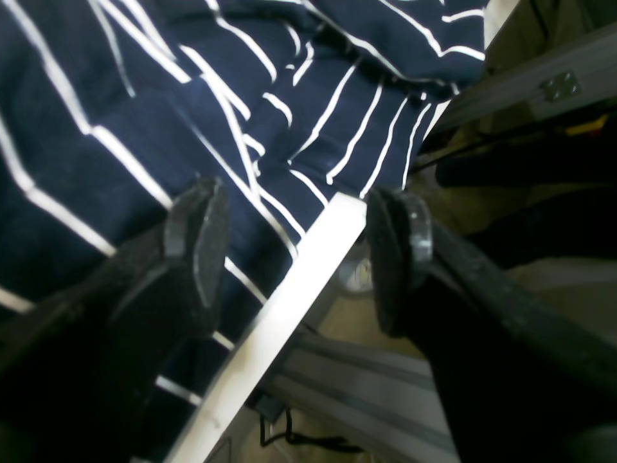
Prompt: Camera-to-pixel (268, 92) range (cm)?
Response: 18.0 cm

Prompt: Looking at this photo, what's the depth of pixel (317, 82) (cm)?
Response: 19.6 cm

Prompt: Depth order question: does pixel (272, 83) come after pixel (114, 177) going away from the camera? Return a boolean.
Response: true

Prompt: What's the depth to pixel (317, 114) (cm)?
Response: 19.3 cm

